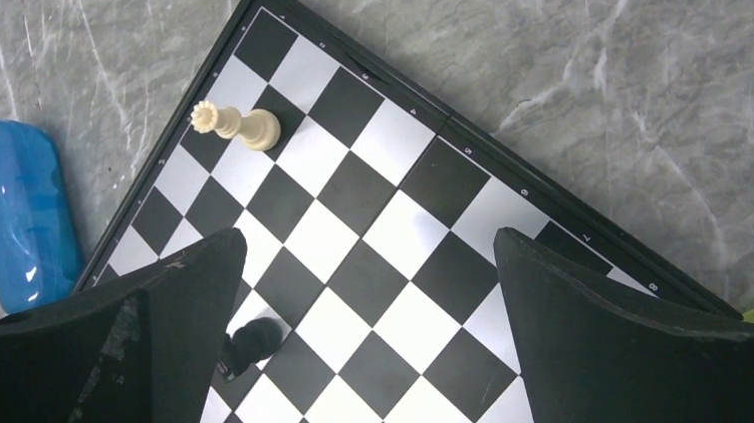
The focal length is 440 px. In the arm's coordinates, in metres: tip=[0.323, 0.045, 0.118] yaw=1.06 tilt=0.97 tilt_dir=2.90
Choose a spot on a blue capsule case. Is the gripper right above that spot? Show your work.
Blue capsule case: at (15, 167)
Spot straight below the gripper: (433, 224)
Error right in the image ≈ -0.323 m
Error up in the image ≈ 0.038 m
Image right, in the arm's axes = (cos(yaw), sin(yaw)) = (cos(1.06), sin(1.06)) = (0.489, 0.872)
Image up, in the arm's axes = (-sin(yaw), cos(yaw)) = (-0.872, 0.489)
Move = error right · image right + error up · image up = -0.323 · (0.489, 0.872) + 0.038 · (-0.872, 0.489) = (-0.191, -0.263) m
Goal = tip + move = (0.323, 0.045) + (-0.191, -0.263) = (0.132, -0.218) m
Distance to move = √((-0.191)² + (-0.263)²) = 0.325 m
Lined up (within 0.02 m)? 0.325 ≥ 0.02, so no
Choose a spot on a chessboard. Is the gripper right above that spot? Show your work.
Chessboard: at (372, 202)
Spot straight below the gripper: (433, 224)
Error right in the image ≈ -0.034 m
Error up in the image ≈ 0.012 m
Image right, in the arm's axes = (cos(yaw), sin(yaw)) = (cos(1.06), sin(1.06)) = (0.489, 0.872)
Image up, in the arm's axes = (-sin(yaw), cos(yaw)) = (-0.872, 0.489)
Move = error right · image right + error up · image up = -0.034 · (0.489, 0.872) + 0.012 · (-0.872, 0.489) = (-0.027, -0.024) m
Goal = tip + move = (0.323, 0.045) + (-0.027, -0.024) = (0.296, 0.021) m
Distance to move = √((-0.027)² + (-0.024)²) = 0.036 m
Lined up (within 0.02 m)? 0.036 ≥ 0.02, so no
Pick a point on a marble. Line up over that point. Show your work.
Marble: at (609, 49)
Spot straight below the gripper: (433, 224)
Error right in the image ≈ 0.090 m
Error up in the image ≈ 0.092 m
Image right, in the arm's axes = (cos(yaw), sin(yaw)) = (cos(1.06), sin(1.06)) = (0.489, 0.872)
Image up, in the arm's axes = (-sin(yaw), cos(yaw)) = (-0.872, 0.489)
Move = error right · image right + error up · image up = 0.090 · (0.489, 0.872) + 0.092 · (-0.872, 0.489) = (-0.036, 0.123) m
Goal = tip + move = (0.323, 0.045) + (-0.036, 0.123) = (0.287, 0.168) m
Distance to move = √((-0.036)² + 0.123²) = 0.128 m
Lined up to begin with (within 0.02 m)? 0.128 ≥ 0.02, so no
